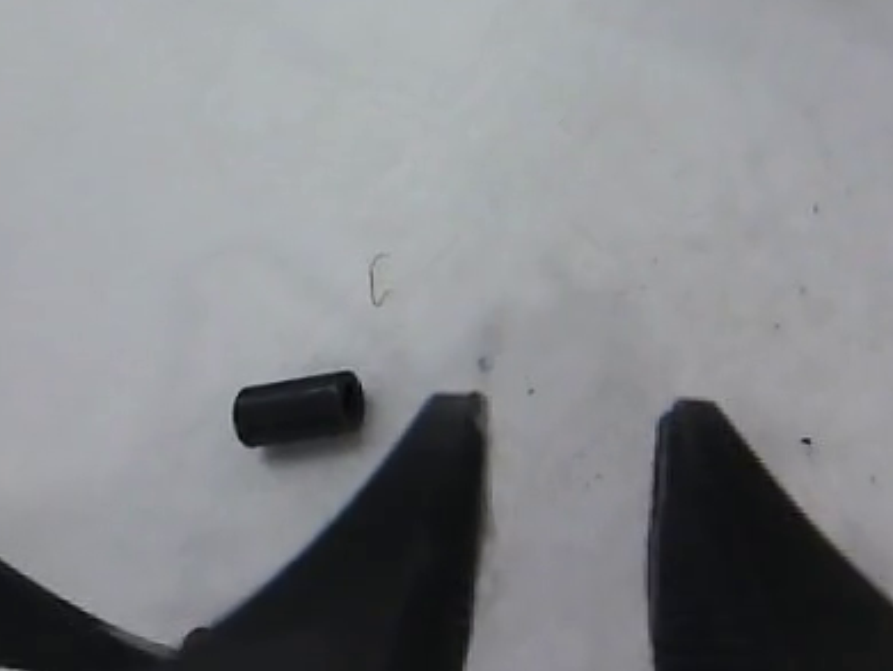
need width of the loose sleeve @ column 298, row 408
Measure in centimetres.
1.9 cm.
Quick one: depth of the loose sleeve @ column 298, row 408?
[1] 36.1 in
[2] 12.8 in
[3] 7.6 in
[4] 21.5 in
2
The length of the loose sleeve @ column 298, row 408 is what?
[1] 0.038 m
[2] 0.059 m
1
